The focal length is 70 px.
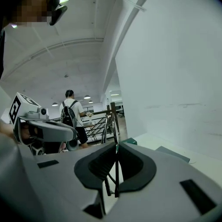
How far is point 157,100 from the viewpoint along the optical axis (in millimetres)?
471

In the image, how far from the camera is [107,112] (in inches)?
97.72

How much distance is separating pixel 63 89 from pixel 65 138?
6593mm

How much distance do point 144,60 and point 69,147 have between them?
1860 mm

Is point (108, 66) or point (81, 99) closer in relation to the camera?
point (108, 66)

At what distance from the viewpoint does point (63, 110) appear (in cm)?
117.2

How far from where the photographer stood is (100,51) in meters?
2.325

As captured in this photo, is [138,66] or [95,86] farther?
[95,86]

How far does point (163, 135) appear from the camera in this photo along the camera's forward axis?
44.1 cm

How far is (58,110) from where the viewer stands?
221.87 inches

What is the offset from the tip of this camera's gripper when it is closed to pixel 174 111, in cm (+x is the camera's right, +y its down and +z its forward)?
(42.7, -4.9, 21.8)

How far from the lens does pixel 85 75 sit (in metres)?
4.063

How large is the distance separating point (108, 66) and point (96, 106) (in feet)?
13.016

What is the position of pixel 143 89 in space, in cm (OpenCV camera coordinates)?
(33.4, -22.8, 62.3)

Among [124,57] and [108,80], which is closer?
[124,57]

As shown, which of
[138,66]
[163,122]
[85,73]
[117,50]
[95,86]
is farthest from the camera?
[95,86]

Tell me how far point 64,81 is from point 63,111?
436.0cm

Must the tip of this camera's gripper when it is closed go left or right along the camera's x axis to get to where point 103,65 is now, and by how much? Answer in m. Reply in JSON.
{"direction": "left", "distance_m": 0.344}

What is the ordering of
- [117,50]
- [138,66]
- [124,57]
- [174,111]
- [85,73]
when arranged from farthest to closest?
[85,73] > [117,50] > [124,57] > [138,66] > [174,111]

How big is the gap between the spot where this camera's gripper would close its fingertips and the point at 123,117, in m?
5.221

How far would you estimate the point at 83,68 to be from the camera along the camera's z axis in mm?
3342

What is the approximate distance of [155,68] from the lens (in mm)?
409

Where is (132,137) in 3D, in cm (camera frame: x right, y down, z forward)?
(36.9, 47.0, 108.2)

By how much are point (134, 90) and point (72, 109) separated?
1258 millimetres

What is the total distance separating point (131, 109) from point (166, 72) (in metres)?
0.675

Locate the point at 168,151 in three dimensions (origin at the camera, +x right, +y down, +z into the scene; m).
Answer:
(0.354, 0.260, 0.278)

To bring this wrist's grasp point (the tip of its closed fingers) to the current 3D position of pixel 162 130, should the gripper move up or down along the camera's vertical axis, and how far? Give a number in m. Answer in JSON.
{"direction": "down", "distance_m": 0.111}
